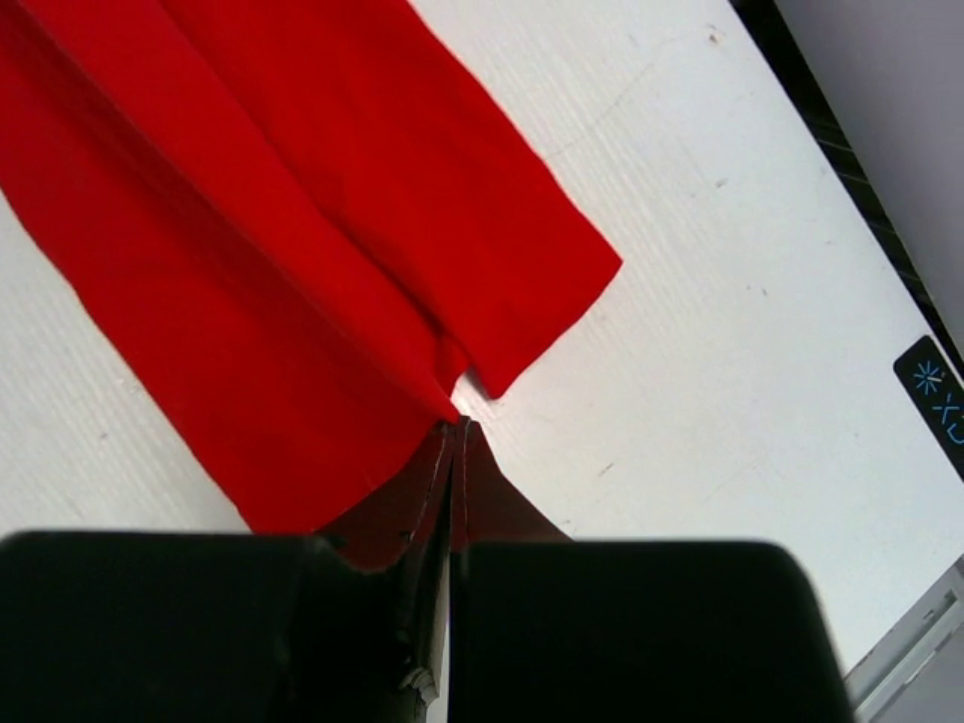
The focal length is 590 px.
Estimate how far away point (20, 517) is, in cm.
23.6
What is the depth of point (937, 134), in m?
0.31
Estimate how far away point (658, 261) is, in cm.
30.5
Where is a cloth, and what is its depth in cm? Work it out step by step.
Position in the image: (286, 202)
Edge pixels: (92, 316), (446, 49)
Apparent span = √((446 - 92)² + (316 - 49)²) = 443 px
True span ≈ 19.6 cm
Distance from the camera = focal length × true span / apparent span = 590 × 19.6 / 443 = 26.1 cm
